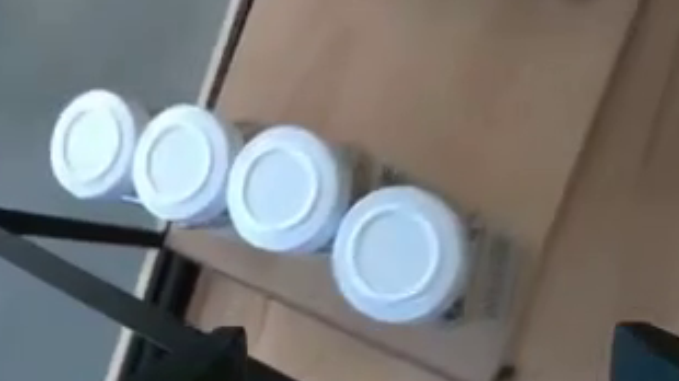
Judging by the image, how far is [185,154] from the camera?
0.881ft

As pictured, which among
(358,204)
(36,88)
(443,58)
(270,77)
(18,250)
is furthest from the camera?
(36,88)

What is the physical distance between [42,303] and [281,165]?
1.504 meters

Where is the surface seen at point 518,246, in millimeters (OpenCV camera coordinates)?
(80, 25, 317)

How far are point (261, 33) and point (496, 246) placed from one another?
0.595 feet

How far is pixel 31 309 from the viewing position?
1.599 m

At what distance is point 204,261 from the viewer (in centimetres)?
40.8

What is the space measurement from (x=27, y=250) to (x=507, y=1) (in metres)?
0.238

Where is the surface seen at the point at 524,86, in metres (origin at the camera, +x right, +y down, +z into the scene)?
(0.086, -0.048, 0.330)

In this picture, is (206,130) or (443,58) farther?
(443,58)

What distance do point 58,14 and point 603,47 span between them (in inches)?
64.51

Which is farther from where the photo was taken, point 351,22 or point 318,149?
point 351,22

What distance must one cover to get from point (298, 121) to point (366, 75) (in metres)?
0.043

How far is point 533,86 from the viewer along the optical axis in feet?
1.077

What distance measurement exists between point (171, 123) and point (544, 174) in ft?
0.536

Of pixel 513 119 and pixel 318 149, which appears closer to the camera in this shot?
pixel 318 149

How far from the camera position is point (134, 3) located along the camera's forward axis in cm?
162.0

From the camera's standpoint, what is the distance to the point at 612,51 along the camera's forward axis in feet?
1.039

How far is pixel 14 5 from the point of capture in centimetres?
178.9

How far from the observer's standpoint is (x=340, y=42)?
374 mm

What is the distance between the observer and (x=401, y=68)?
0.357 meters

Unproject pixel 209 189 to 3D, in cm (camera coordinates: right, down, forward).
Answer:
(-4.8, 0.0, 26.2)

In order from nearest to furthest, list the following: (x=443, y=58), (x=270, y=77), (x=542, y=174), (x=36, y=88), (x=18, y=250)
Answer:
(x=18, y=250) < (x=542, y=174) < (x=443, y=58) < (x=270, y=77) < (x=36, y=88)
